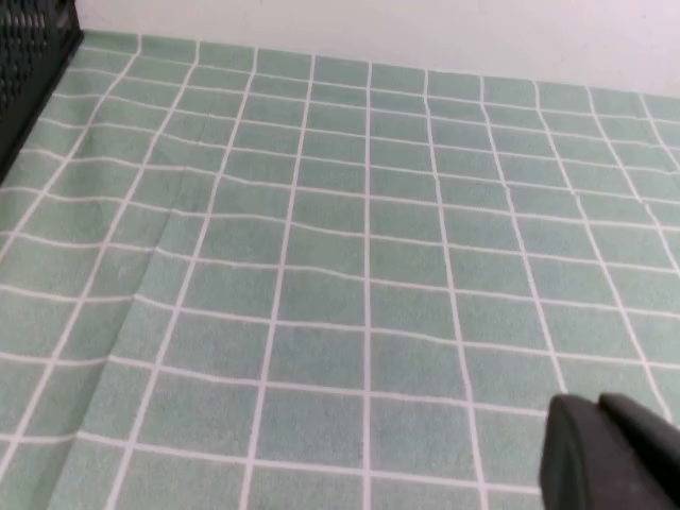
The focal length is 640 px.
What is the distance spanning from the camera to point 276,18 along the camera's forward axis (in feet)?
1.772

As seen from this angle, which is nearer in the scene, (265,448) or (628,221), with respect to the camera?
(265,448)

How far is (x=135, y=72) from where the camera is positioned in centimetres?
50.6

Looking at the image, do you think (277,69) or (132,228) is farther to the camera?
(277,69)

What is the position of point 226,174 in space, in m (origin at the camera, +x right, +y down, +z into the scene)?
(-0.069, -0.058, 0.421)

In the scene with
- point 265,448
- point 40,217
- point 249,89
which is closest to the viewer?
point 265,448

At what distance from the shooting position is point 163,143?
1.436 ft

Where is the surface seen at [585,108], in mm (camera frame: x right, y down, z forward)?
(216, -131, 550)

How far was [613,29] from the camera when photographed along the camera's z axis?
544 millimetres

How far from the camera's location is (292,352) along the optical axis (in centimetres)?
31.8

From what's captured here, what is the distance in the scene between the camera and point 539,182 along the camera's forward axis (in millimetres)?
460

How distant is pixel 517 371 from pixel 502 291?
5.7cm

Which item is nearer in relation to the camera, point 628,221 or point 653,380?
point 653,380

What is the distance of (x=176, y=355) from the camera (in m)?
0.307

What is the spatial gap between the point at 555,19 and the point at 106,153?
14.80 inches

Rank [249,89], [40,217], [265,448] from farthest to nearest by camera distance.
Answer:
[249,89]
[40,217]
[265,448]

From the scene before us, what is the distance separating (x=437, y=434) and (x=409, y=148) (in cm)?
24.3

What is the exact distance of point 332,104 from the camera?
50.7 cm

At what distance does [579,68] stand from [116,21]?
1.312 feet

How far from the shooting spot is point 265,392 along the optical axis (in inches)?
11.75

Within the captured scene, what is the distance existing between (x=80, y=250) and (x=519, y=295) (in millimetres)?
246

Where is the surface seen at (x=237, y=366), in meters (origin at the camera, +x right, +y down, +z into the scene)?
(-0.045, 0.049, 0.307)

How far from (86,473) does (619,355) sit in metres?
0.268
